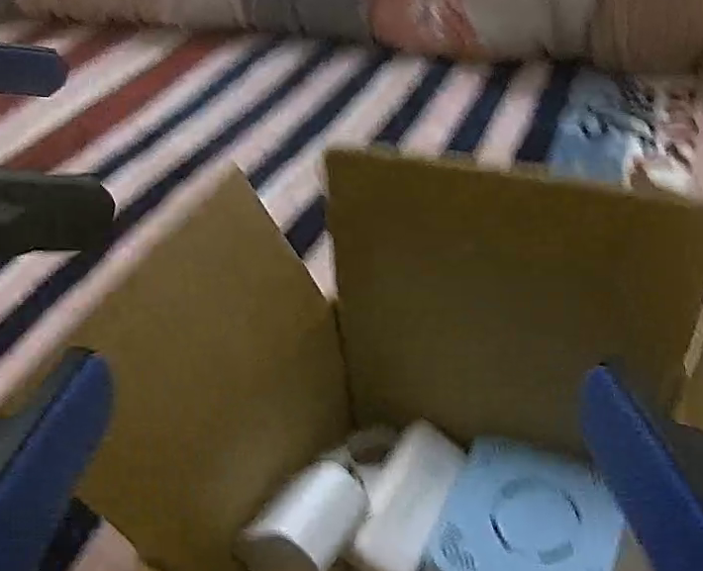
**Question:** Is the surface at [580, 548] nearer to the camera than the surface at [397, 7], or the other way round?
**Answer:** the surface at [580, 548]

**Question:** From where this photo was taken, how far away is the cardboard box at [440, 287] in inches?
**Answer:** 9.2 in

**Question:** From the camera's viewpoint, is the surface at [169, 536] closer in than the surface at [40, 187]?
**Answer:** no

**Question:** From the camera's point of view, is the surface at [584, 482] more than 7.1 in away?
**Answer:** yes

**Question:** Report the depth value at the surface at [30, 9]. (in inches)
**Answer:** 29.9 in

